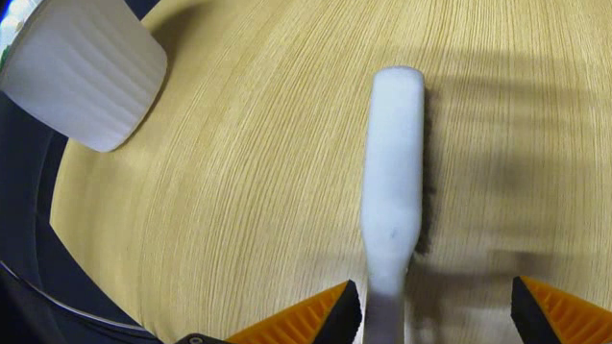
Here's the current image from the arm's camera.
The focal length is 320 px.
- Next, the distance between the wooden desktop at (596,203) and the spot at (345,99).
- 21.8 cm
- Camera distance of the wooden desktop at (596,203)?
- 14.0 cm
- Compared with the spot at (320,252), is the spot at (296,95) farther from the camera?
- Yes
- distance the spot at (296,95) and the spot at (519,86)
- 19.2 cm
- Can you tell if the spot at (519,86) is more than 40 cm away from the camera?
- No
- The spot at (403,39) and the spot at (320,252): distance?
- 21.7 cm
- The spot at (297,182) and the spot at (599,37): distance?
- 32.6 cm
